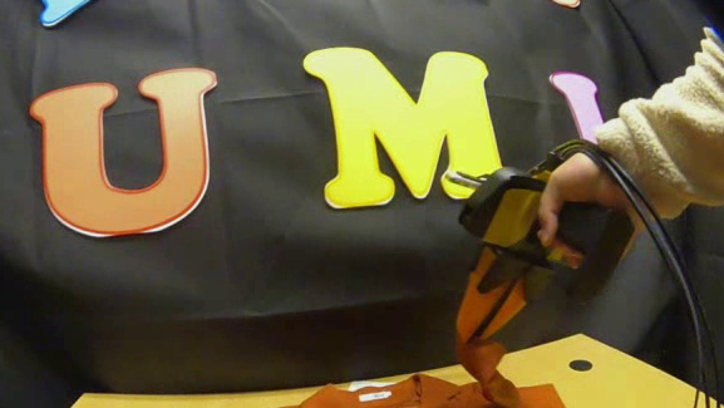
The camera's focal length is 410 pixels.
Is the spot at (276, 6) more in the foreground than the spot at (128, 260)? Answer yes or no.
no
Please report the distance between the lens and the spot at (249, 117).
approx. 627 millimetres
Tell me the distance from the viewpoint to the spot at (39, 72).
approx. 549 millimetres
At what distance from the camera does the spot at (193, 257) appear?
approx. 564 millimetres
